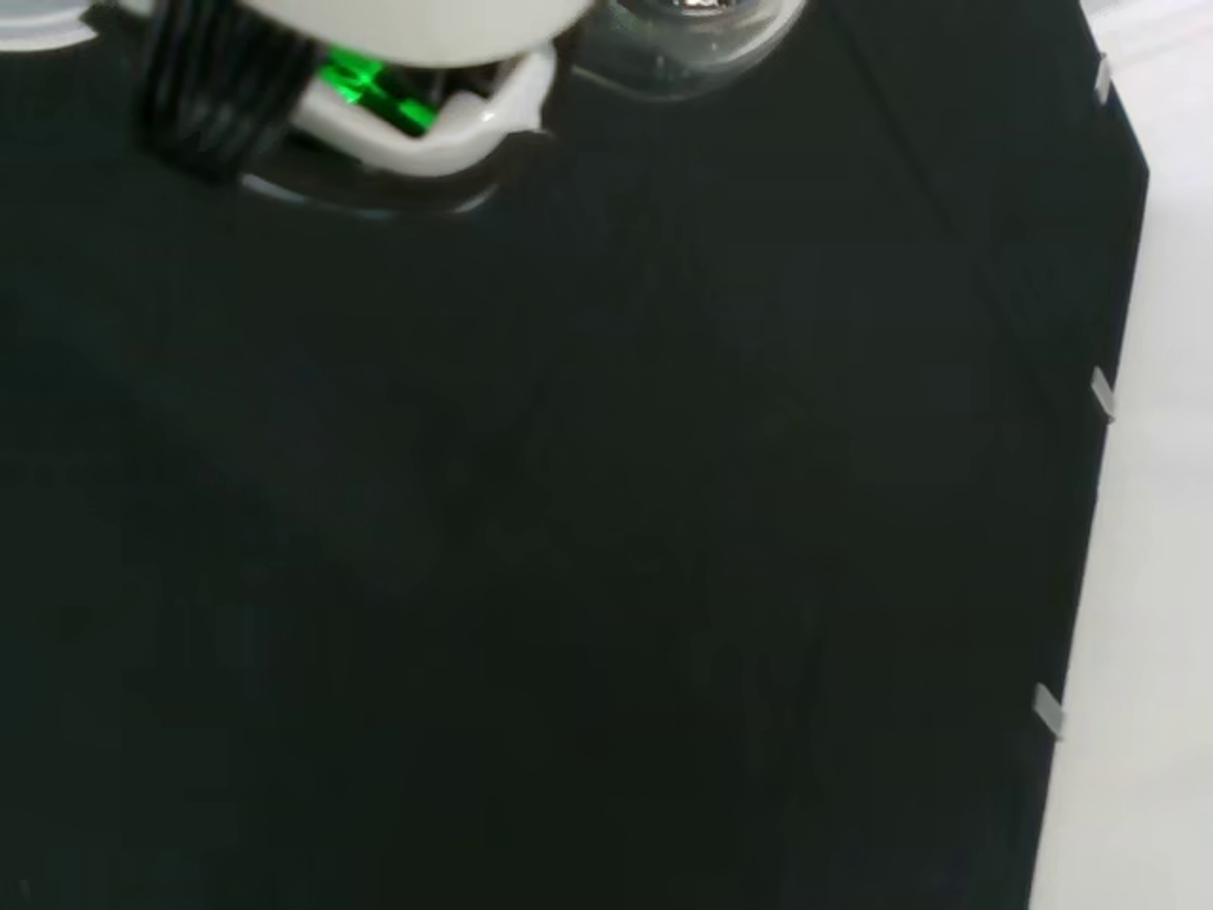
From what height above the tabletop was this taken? 0.310 metres
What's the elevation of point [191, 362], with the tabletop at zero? 0.000 metres
